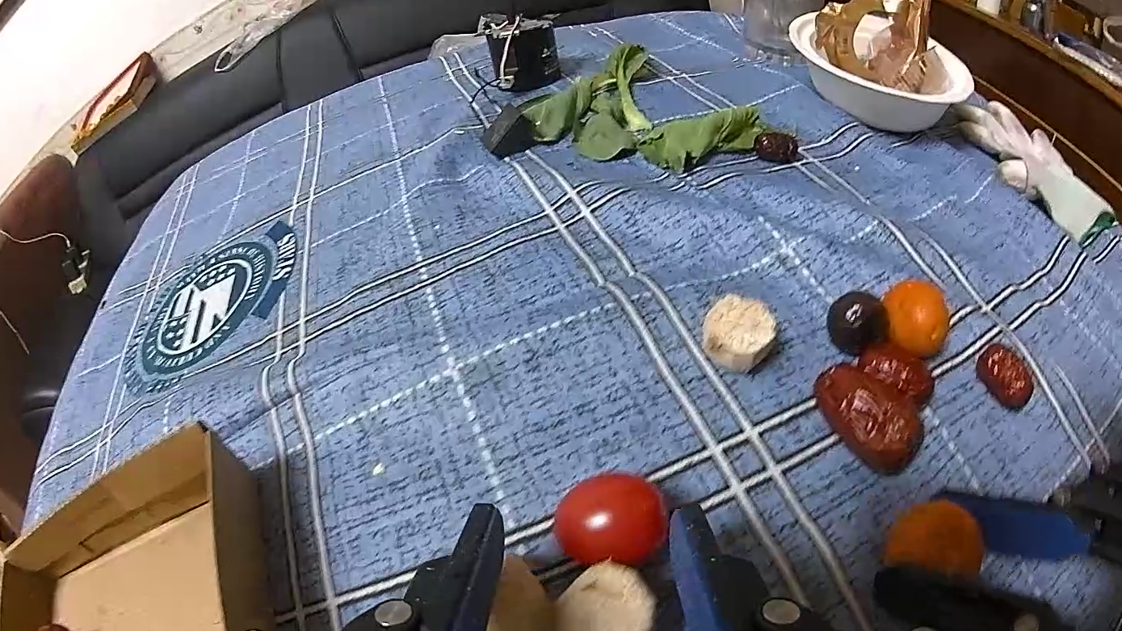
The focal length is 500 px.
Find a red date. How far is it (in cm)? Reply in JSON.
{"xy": [880, 424], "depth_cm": 14.0}
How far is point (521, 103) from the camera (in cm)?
31.4
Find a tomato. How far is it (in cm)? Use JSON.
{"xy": [611, 515], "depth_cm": 12.9}
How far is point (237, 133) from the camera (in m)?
0.890
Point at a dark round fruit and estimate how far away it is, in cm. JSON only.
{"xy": [857, 319], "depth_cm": 16.7}
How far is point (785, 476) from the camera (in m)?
0.155
